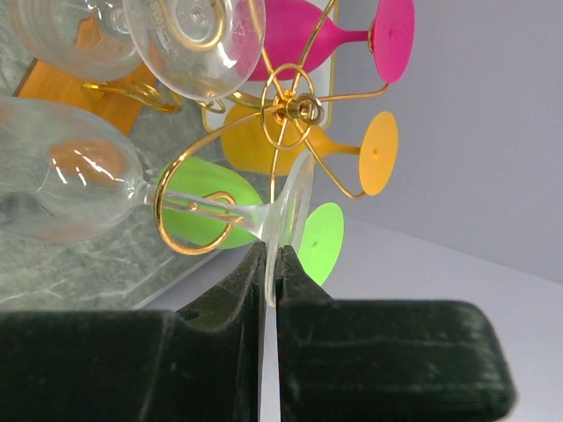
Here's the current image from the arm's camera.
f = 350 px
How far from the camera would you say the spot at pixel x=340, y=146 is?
33.3 centimetres
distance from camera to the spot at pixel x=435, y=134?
59.3 centimetres
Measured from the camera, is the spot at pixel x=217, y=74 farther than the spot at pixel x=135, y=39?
yes
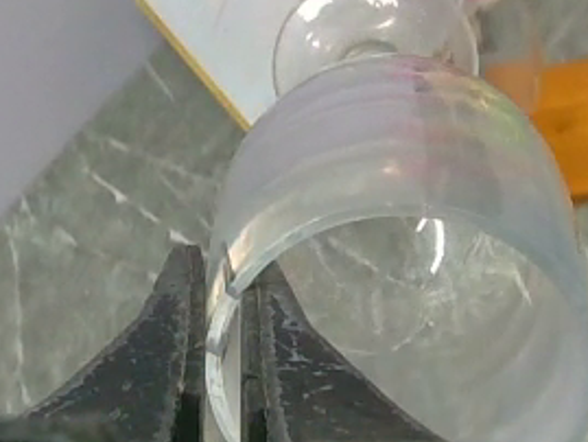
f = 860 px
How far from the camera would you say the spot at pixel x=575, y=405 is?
16.0 centimetres
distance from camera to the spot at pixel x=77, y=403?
8.7 centimetres
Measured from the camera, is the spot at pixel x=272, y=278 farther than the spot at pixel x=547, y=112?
no
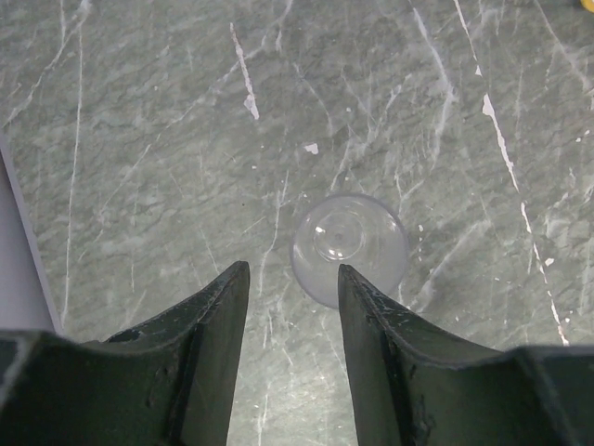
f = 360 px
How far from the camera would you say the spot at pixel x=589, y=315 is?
35.1 centimetres
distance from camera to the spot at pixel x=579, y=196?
35.0 centimetres
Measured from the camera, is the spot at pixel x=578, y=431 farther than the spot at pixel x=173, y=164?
no
